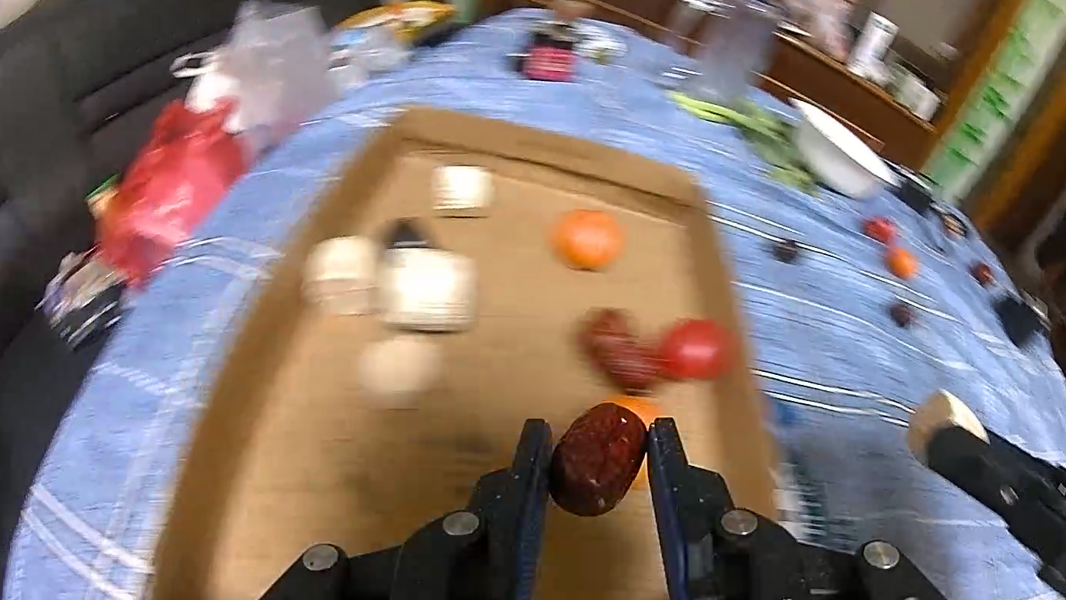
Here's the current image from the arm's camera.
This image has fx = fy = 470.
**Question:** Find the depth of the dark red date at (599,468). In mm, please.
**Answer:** About 112 mm.

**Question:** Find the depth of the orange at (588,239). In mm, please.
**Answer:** About 242 mm.

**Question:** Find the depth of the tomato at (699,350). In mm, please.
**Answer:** About 213 mm.

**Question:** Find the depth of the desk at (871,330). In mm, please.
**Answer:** About 320 mm.

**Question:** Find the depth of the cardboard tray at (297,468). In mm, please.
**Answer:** About 140 mm.

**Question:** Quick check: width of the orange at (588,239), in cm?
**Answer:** About 3.9 cm, judging by the image.

